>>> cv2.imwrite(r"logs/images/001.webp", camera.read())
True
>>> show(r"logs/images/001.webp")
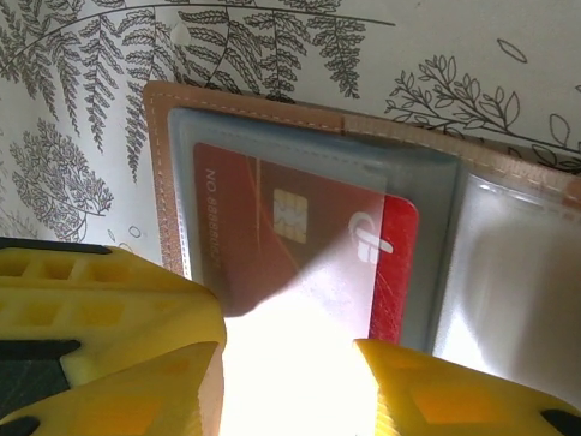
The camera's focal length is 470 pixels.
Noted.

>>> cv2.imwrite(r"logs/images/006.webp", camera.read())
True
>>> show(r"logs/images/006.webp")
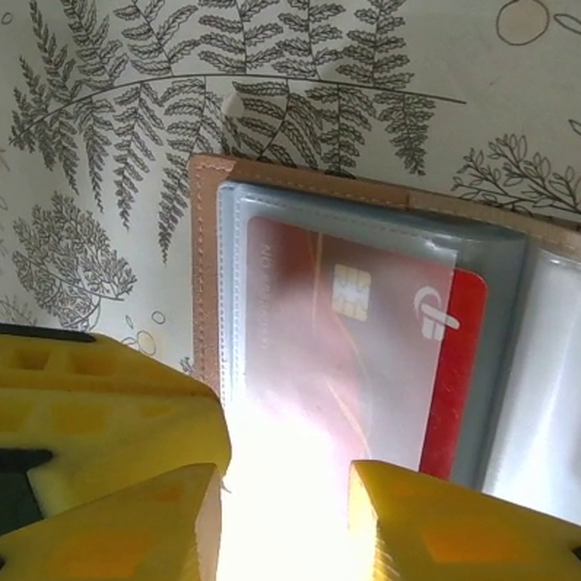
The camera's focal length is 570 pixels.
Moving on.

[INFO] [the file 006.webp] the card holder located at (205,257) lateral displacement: 0.02 metres to the left
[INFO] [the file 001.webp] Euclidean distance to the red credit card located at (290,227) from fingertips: 0.03 metres
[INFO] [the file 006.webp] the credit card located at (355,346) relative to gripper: 0.02 metres to the right, 0.01 metres up, 0.03 metres forward
